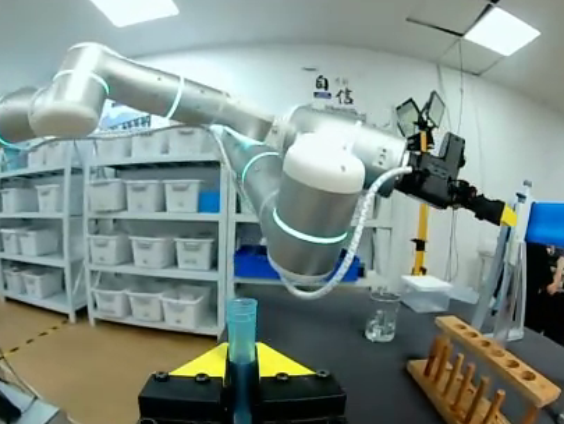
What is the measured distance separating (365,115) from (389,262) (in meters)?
1.32

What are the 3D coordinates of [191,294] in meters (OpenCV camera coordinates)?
(-0.698, 0.641, 2.145)

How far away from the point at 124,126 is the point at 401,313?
2796 millimetres

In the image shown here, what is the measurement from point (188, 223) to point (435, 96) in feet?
7.12

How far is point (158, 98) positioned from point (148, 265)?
1.76 m

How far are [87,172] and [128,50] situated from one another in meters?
1.45

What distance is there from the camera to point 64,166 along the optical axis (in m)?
1.94

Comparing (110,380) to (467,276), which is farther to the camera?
(467,276)

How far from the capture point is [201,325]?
1970 mm

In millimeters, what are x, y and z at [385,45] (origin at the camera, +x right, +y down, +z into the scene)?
(1037, -1615, 2402)

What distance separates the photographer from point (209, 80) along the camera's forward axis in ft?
8.23

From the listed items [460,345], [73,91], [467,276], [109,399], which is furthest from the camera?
[467,276]

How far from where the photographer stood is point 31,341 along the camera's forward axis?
1416 mm

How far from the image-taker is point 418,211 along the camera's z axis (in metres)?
2.48

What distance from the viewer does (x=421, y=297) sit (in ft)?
2.09

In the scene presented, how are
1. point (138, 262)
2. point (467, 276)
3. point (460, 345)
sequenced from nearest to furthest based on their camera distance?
point (460, 345) → point (138, 262) → point (467, 276)

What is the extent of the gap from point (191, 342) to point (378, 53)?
306.8 centimetres

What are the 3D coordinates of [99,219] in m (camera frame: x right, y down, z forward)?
(-1.736, 0.042, 2.431)

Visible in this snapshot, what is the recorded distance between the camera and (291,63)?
8.239 feet

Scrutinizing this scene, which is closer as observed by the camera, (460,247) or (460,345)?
(460,345)

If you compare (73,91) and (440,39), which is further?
(440,39)

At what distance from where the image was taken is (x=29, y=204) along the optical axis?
2.12m

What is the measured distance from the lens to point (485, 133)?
8.251 ft
